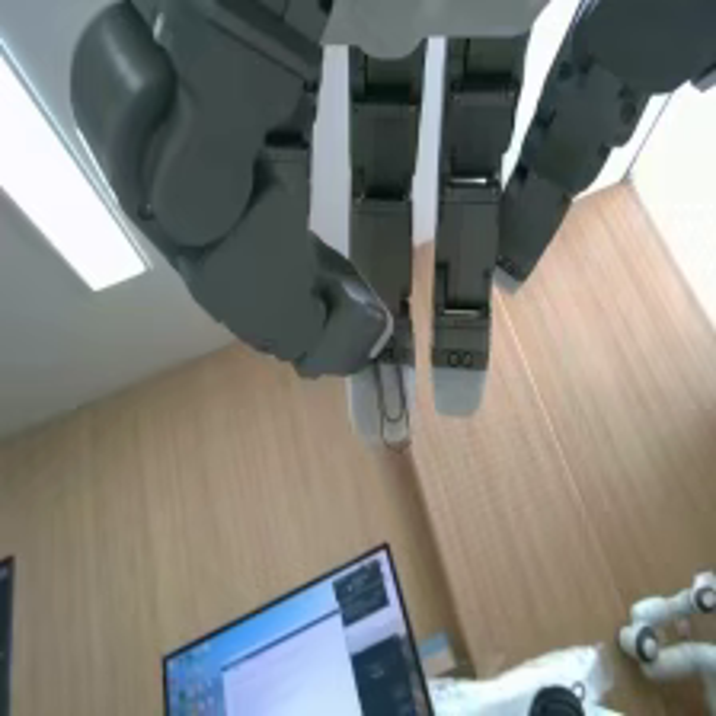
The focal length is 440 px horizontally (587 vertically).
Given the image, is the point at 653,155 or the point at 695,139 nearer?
the point at 695,139

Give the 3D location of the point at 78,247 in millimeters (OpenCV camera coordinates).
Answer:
(-1342, -388, 2050)

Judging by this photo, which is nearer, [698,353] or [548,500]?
[548,500]

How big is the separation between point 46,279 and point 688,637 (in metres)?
3.613

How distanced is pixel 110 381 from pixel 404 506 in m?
2.034

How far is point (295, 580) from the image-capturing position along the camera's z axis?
8.606ft

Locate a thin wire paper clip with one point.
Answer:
[391,420]

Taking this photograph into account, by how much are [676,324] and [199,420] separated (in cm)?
332.4

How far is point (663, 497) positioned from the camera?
264.5 centimetres

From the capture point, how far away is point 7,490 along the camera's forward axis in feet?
9.283

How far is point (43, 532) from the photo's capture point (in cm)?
275.5

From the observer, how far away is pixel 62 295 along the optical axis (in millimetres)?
2267

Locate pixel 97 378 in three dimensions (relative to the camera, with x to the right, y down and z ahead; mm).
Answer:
(-1722, 108, 2824)

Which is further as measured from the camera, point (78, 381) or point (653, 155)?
point (653, 155)

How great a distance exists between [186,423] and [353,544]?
129.0 centimetres

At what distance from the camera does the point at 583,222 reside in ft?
10.918

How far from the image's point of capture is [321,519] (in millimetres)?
2736

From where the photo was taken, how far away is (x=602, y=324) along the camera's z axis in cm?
304.5
